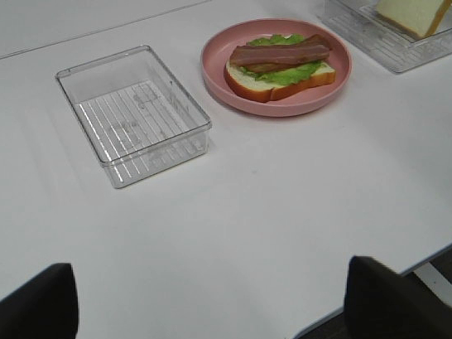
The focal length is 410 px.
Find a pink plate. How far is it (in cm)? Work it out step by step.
Location: (218, 49)
Edges: (202, 67), (350, 67)
Size in pixels = 350 - 202 = 148 px
True size ≈ 20.4 cm
Depth = focal length × true size / size in pixels = 410 × 20.4 / 148 = 56.5 cm
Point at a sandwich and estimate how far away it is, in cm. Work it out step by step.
Location: (273, 68)
Edges: (225, 78), (329, 56)
Size in pixels = √((329 - 225)² + (78 - 56)²) = 106 px
True size ≈ 14.6 cm
Depth = focal length × true size / size in pixels = 410 × 14.6 / 106 = 56.5 cm
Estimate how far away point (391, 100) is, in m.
0.555
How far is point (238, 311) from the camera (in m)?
0.368
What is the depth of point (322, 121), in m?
0.531
